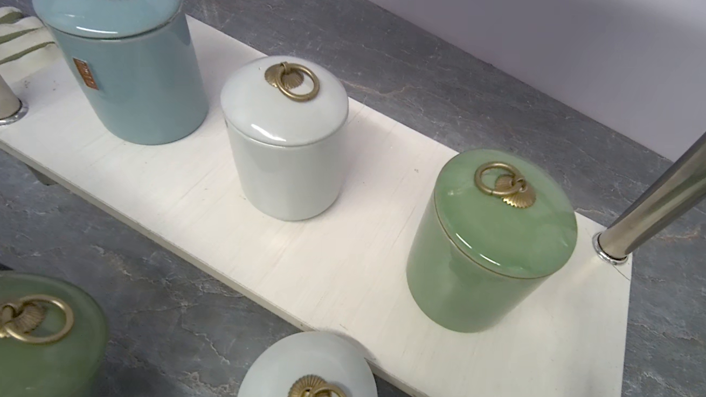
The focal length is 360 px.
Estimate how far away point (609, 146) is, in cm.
49.9
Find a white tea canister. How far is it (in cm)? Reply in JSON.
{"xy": [307, 392], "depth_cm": 18.5}
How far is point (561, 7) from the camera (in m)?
0.467
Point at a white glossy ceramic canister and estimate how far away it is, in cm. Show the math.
Location: (282, 98)
Edges: (232, 151), (344, 123)
Apparent span = sqrt((344 - 232)^2 + (151 - 123)^2) = 115 px
True span ≈ 7.0 cm
Distance = focal length * true span / apparent span = 360 * 7.0 / 115 = 21.9 cm
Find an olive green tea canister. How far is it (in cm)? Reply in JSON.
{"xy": [495, 239], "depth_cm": 17.9}
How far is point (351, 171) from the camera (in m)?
0.304
